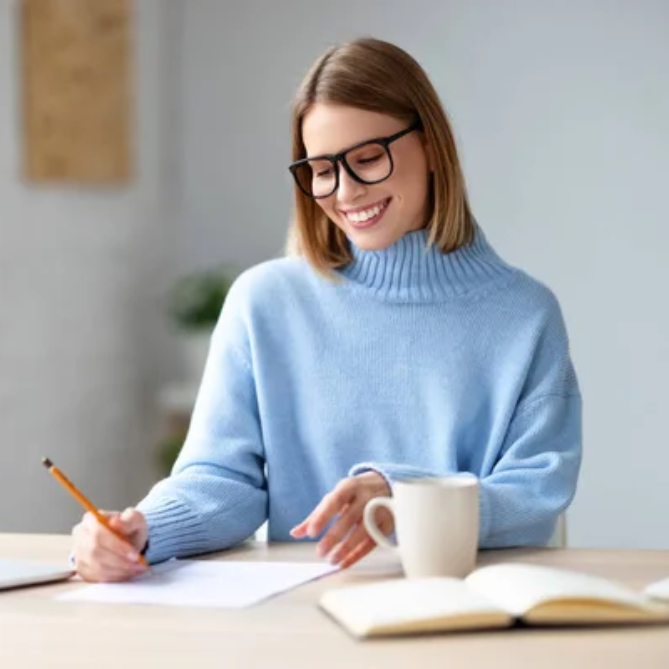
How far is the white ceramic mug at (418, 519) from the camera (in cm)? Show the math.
Edge pixels: (363, 524), (479, 524)
Real span ≈ 11.0 cm
Span in the image = 479 - 363 = 116 px
Focal length ≈ 2330 px
Depth = focal length × real span / span in the image = 2330 × 11.0 / 116 = 220.9 cm
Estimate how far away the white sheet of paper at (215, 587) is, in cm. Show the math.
Edge pixels: (59, 597), (336, 569)
Real span ≈ 26.9 cm
Span in the image = √((336 - 59)² + (597 - 569)²) = 278 px
Depth = focal length × real span / span in the image = 2330 × 26.9 / 278 = 225.5 cm
